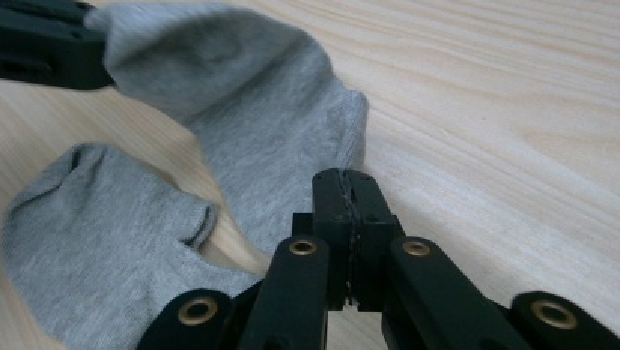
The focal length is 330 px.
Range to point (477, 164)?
about 134 mm
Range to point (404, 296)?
about 63 mm
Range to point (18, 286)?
about 150 mm
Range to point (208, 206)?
about 147 mm
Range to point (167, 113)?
about 148 mm
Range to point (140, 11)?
about 107 mm
